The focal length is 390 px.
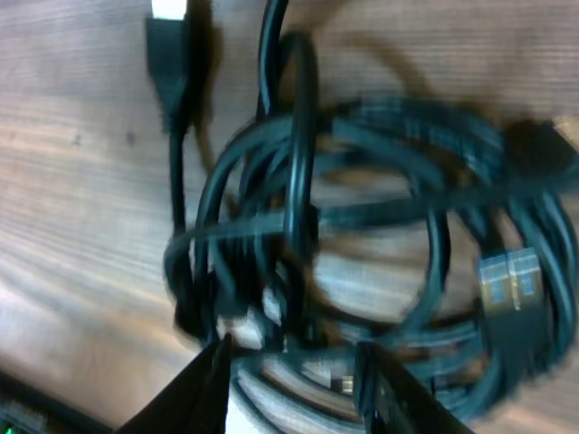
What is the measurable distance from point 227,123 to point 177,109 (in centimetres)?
1.8

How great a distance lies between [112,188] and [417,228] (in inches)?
5.69

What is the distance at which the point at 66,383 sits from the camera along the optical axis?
11.69 inches

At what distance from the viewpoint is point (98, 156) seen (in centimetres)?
18.9

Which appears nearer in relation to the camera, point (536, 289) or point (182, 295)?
point (536, 289)

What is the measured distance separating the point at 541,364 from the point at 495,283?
2.8 centimetres

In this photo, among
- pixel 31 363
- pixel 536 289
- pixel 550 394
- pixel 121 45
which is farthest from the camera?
pixel 31 363

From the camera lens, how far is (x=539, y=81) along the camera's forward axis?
100 millimetres

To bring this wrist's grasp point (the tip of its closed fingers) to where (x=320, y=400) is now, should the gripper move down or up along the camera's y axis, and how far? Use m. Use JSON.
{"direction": "down", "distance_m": 0.048}

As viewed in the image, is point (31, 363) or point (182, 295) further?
point (31, 363)

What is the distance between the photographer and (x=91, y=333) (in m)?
0.25

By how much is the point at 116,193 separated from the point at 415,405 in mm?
172

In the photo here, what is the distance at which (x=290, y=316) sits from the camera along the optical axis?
0.14 metres

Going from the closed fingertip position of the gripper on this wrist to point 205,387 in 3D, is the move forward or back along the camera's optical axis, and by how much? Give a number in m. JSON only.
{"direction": "back", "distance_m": 0.024}

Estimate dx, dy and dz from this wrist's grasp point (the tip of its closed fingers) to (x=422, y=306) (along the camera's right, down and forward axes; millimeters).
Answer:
(41, -5, 31)

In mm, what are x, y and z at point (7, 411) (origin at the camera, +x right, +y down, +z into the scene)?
(-221, 153, 310)

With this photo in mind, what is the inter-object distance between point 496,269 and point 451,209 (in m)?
0.02

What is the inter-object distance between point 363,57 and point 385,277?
0.08 m

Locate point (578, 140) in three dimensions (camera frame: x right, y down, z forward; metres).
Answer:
(0.077, -0.020, 0.101)

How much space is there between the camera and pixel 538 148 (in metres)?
0.10

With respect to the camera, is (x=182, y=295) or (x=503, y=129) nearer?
(x=503, y=129)

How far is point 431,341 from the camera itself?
5.11 inches

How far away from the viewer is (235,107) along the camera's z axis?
145mm

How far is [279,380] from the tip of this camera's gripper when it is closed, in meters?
0.10

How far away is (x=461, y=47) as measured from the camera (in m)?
0.11

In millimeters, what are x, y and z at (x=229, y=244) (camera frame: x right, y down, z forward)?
(-20, 9, 130)

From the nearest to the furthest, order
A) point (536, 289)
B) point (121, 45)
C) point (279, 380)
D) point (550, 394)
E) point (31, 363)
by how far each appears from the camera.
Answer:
point (536, 289) → point (550, 394) → point (121, 45) → point (279, 380) → point (31, 363)
